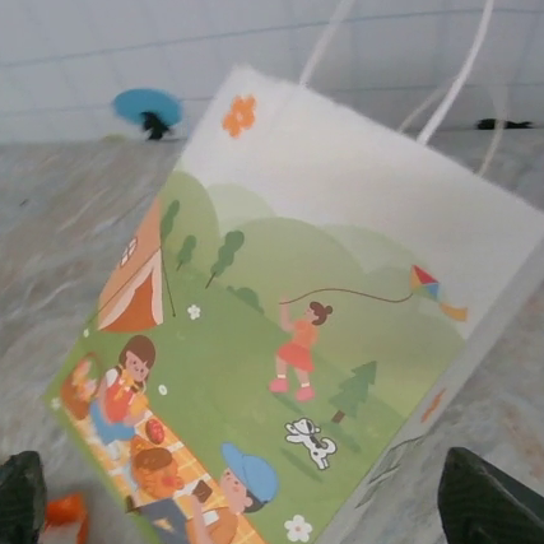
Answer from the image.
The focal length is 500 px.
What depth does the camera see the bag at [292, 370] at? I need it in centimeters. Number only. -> 24.9
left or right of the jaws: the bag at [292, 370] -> right
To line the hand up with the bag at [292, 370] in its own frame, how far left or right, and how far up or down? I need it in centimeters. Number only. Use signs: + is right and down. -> [2.6, 7.0]
